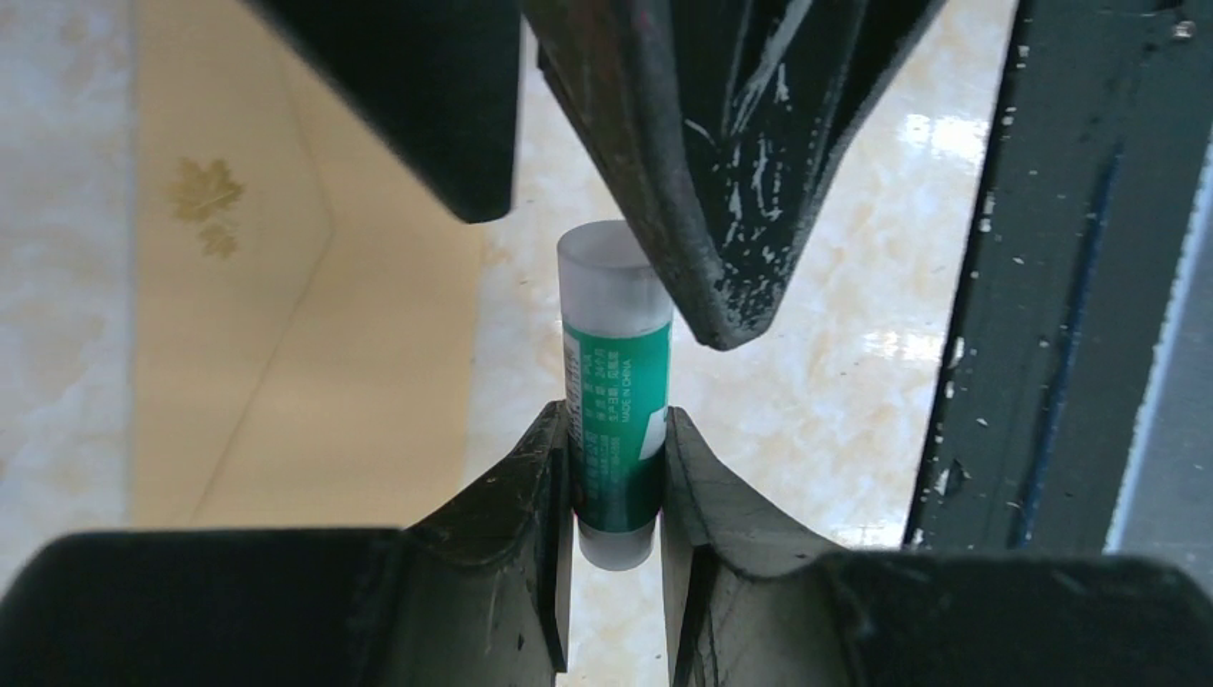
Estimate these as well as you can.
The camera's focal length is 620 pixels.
(1) Looking at the picture, what's the actual width of the glue stick seen at column 617, row 308?
Solution: 0.018 m
(2) Give an estimate of the distance between the glue stick seen at column 617, row 308 and the envelope seen at column 309, row 265.
1) 0.159 m
2) 0.298 m
3) 0.558 m
Solution: 1
